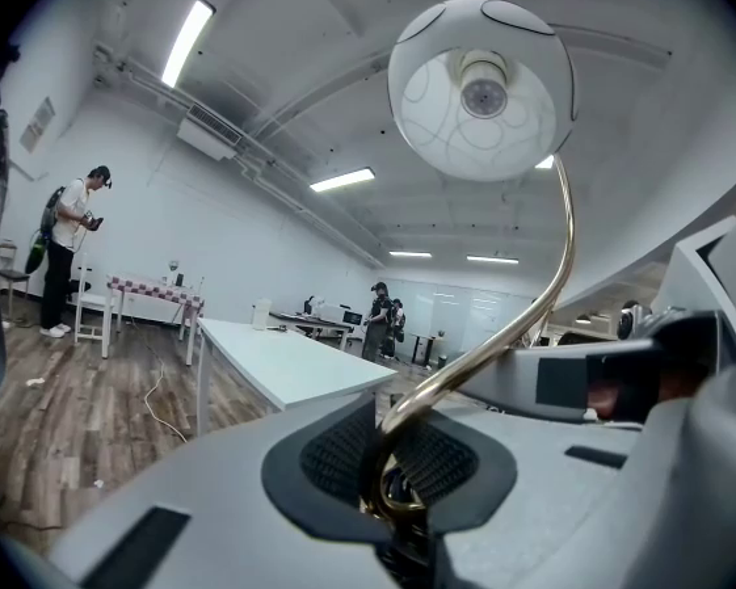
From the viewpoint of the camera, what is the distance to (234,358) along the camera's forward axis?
0.539 m

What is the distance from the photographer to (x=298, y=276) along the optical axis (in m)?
4.336

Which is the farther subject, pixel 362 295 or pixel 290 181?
pixel 362 295

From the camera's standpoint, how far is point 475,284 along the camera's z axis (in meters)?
5.001

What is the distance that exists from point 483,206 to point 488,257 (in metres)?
1.140

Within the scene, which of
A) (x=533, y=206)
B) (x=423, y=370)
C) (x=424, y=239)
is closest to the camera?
(x=533, y=206)

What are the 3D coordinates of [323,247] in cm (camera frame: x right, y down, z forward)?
(-110.9, -117.0, 481.2)

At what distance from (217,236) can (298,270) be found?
5.967 ft

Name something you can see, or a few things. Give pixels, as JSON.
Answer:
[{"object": "curved brass stem", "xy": [543, 310]}]

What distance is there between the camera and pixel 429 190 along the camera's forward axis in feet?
11.577

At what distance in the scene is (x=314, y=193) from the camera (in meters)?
3.989

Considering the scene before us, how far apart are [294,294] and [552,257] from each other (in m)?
6.821

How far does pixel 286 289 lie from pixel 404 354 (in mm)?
3502

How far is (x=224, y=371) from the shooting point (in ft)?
5.929

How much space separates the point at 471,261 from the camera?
203.30 inches

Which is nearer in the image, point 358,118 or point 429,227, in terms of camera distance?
point 358,118

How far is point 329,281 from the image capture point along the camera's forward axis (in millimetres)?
5143

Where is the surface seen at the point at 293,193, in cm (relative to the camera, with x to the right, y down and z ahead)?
(-150.4, -200.3, 362.0)
